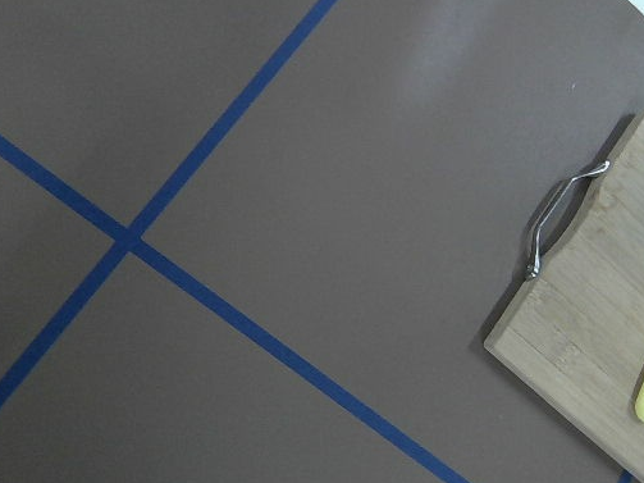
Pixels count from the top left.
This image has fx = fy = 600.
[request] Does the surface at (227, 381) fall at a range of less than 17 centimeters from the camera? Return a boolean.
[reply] false
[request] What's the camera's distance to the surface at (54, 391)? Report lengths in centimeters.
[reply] 36.1 centimeters
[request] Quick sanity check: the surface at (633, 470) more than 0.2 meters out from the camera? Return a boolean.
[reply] true
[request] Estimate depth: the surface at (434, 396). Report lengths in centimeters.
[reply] 41.6 centimeters
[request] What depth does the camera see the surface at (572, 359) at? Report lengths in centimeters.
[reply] 42.8 centimeters
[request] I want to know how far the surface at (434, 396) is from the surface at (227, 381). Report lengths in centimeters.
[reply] 14.4 centimeters
